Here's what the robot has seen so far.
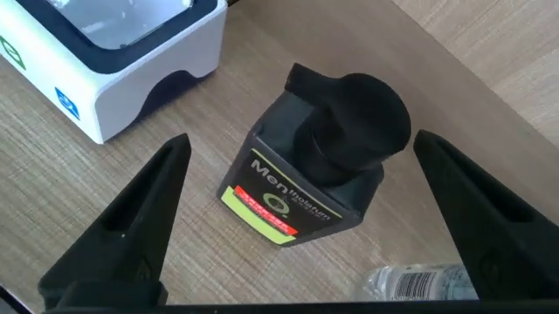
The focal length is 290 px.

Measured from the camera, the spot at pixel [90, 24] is 162 mm away.
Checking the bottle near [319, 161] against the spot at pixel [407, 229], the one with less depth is the bottle near [319, 161].
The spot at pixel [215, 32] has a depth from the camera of 194 mm.
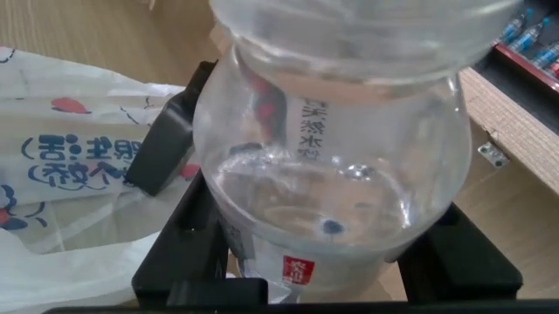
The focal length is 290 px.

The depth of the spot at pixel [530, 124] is 179 mm.
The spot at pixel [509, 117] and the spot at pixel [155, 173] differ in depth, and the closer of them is the spot at pixel [509, 117].
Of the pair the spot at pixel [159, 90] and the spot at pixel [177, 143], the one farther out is the spot at pixel [159, 90].
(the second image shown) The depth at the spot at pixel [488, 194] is 259 mm.
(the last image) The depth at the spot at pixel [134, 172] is 265 mm.
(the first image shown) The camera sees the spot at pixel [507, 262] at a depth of 70 mm.
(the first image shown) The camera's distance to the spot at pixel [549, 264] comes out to 62 mm.
